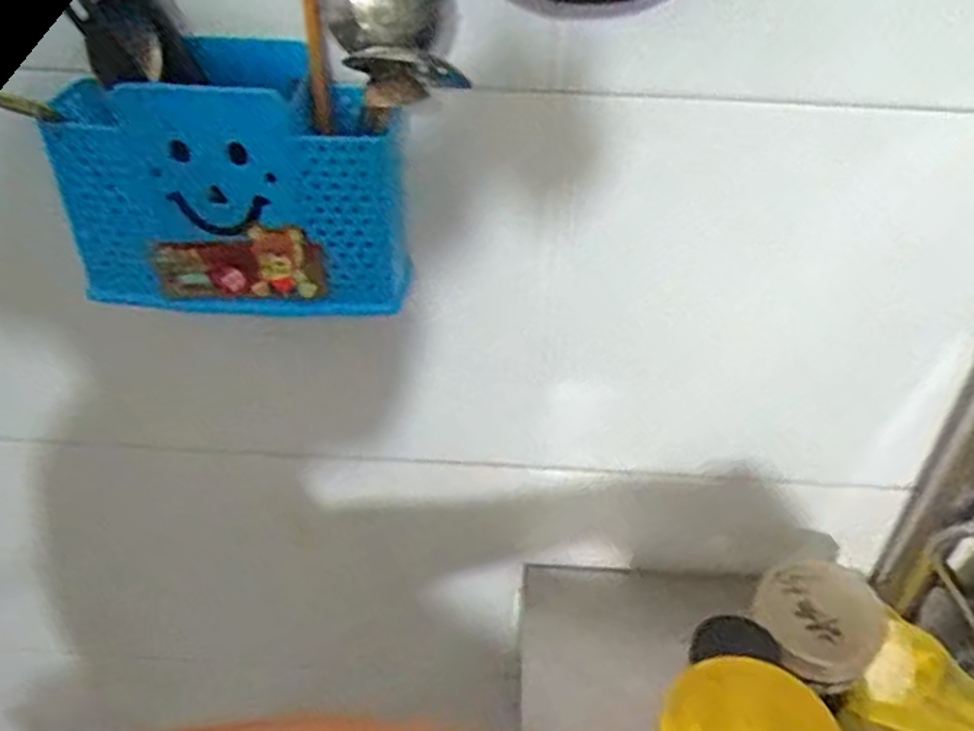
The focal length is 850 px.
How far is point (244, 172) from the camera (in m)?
0.44
